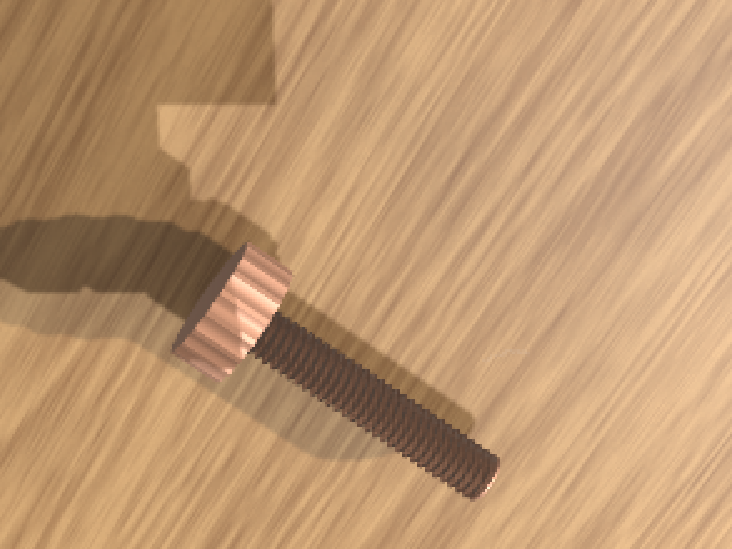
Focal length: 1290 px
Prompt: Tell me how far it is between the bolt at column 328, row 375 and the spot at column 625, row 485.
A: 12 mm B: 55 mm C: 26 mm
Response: B

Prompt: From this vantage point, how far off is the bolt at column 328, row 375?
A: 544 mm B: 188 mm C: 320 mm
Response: B

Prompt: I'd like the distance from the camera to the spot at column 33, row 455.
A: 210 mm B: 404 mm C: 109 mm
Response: A

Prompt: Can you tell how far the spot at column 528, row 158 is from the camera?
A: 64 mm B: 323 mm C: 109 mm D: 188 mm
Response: D

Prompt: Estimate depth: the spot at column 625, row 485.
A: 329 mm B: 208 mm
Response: B

